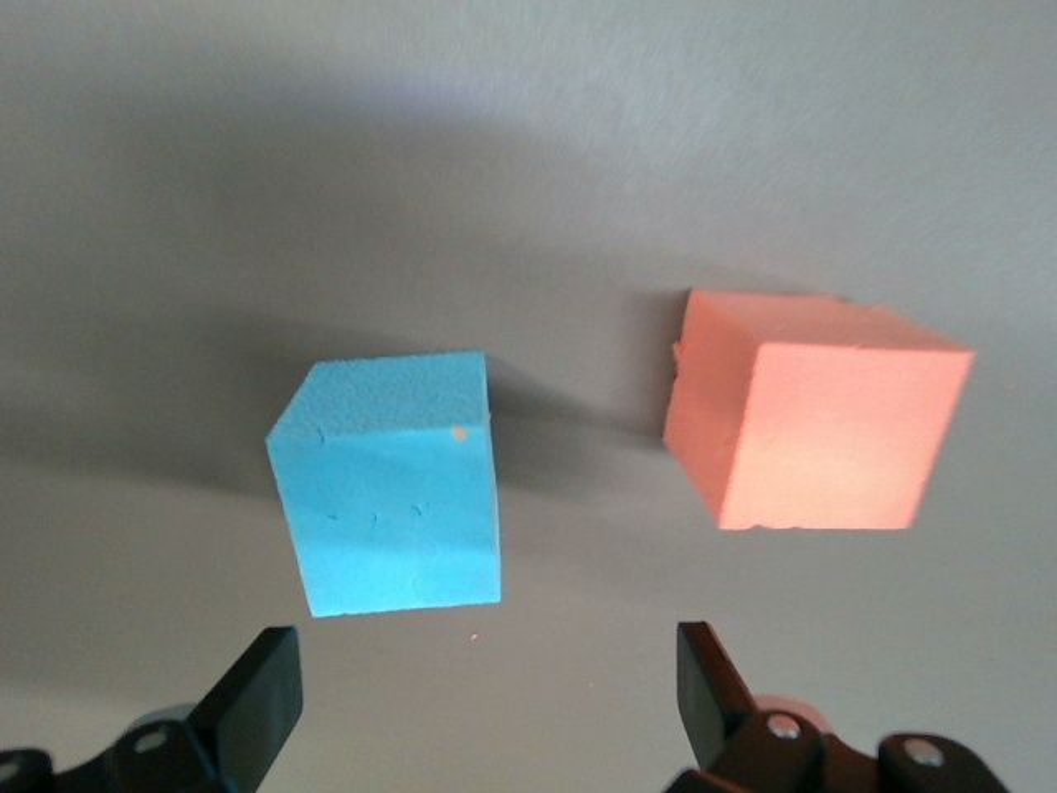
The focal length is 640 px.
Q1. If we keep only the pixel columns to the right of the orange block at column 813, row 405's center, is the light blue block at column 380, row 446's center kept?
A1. no

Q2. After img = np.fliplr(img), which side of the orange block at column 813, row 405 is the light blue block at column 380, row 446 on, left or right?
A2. right

